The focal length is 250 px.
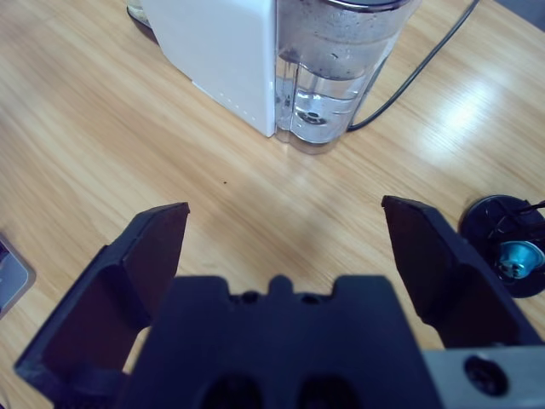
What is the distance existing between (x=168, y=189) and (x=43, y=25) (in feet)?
1.08

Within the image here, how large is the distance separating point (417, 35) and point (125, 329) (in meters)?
0.46

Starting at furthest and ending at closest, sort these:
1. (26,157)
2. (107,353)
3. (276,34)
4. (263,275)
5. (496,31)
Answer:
(496,31), (26,157), (263,275), (276,34), (107,353)

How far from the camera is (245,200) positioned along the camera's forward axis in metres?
0.28

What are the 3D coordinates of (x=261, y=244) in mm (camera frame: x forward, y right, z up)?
(265, -18, -30)

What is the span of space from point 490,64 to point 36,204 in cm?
59.1

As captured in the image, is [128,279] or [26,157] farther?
[26,157]

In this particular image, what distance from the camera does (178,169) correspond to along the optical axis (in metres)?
0.28

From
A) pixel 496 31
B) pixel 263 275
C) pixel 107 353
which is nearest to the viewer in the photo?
pixel 107 353

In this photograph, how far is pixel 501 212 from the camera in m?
0.27

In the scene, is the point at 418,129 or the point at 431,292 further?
the point at 418,129

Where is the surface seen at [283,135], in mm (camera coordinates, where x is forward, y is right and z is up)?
(285, 4, 92)

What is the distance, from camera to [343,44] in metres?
0.16

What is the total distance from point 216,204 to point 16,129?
0.872 feet

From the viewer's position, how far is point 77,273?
253 millimetres

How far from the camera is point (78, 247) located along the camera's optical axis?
25.9 cm

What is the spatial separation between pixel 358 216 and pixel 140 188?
24.0 centimetres

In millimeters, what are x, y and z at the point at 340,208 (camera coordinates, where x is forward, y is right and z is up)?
(277, 67, 9)

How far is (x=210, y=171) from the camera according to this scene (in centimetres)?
28.5

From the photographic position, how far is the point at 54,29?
1.103 feet

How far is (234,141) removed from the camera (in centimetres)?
29.6

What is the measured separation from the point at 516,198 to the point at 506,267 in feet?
0.30

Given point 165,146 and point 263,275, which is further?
point 165,146
